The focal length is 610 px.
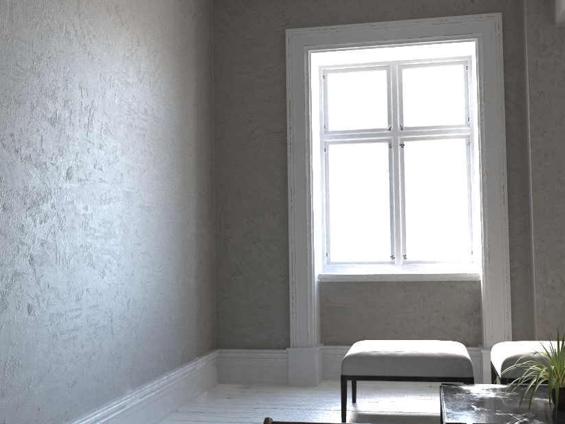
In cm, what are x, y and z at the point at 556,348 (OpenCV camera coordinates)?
(171, 85, 370)

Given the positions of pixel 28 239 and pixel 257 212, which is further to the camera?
pixel 257 212

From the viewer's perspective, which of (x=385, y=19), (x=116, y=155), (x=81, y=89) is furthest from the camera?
(x=385, y=19)

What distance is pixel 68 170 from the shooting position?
3177mm

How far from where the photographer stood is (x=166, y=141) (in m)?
4.36

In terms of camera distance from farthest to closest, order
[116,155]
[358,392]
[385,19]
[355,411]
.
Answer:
1. [385,19]
2. [358,392]
3. [355,411]
4. [116,155]

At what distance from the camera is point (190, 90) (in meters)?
4.82

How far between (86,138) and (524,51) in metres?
3.32

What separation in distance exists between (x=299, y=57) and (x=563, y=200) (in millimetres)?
2401

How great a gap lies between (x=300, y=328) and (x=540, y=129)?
2.45 m

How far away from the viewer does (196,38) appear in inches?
196

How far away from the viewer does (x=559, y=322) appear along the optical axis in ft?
14.4

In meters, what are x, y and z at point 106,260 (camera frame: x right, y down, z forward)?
(-0.99, 0.27, 3.51)

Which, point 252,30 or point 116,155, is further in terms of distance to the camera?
point 252,30

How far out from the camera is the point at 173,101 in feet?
14.7

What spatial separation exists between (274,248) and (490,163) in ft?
6.17

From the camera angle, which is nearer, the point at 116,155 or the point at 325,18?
the point at 116,155

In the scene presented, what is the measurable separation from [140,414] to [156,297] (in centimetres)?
75

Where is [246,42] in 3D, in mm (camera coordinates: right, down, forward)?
(-304, -1455, 5279)

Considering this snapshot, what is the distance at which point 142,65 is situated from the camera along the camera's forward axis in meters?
4.02

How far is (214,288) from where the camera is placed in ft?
17.1

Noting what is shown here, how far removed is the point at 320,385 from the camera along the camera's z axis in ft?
16.3

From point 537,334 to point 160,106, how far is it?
319 cm
